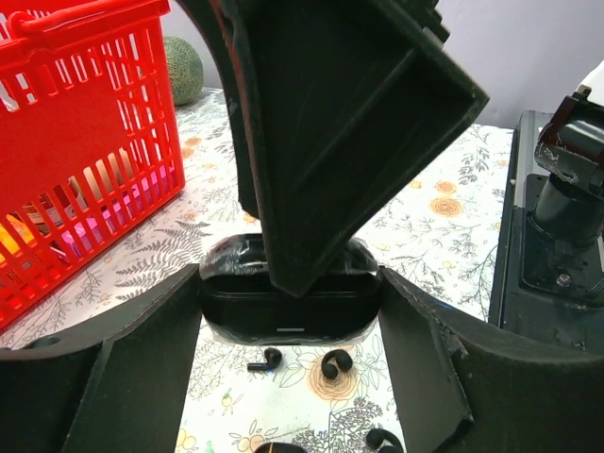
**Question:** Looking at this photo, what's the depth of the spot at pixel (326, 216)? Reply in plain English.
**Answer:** The camera's distance to the spot at pixel (326, 216) comes out to 11.0 centimeters.

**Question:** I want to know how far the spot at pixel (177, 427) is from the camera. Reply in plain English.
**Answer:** From where the picture was taken, the spot at pixel (177, 427) is about 11.7 centimeters away.

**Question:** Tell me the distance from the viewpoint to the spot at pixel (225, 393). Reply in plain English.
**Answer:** Seen from the camera, the spot at pixel (225, 393) lies at a depth of 30.3 centimeters.

